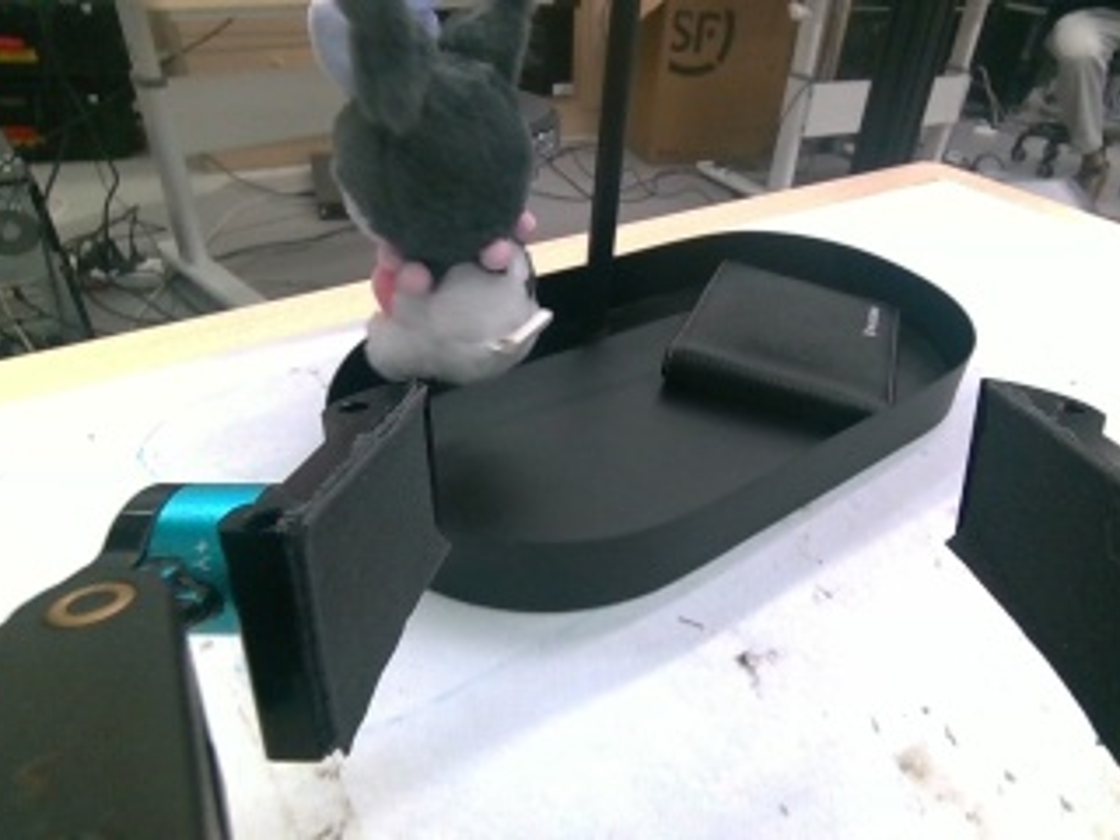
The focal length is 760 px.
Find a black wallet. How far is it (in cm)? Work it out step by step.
Pixel: (789, 344)
Edge pixels: (688, 322), (894, 377)
Size in the image = √((894 − 688)² + (377 − 322)²) = 213 px
Physical size ≈ 9.5 cm
Depth = focal length × physical size / size in the image = 760 × 9.5 / 213 = 33.9 cm
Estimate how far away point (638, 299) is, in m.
0.39
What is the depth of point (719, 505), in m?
0.24
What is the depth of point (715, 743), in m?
0.20
